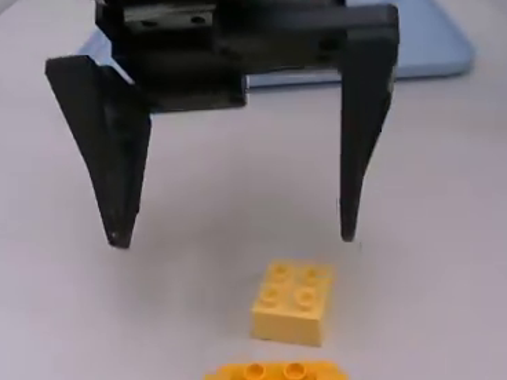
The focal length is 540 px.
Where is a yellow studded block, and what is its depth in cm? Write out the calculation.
Position in the image: (288, 311)
Edge pixels: (285, 341), (297, 264)
Apparent size = √((297 - 285)² + (341 - 264)²) = 78 px
Actual size ≈ 3.8 cm
Distance = focal length × actual size / apparent size = 540 × 3.8 / 78 = 26.3 cm
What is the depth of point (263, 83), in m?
0.481
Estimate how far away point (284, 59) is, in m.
0.218
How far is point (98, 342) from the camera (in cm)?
26.2
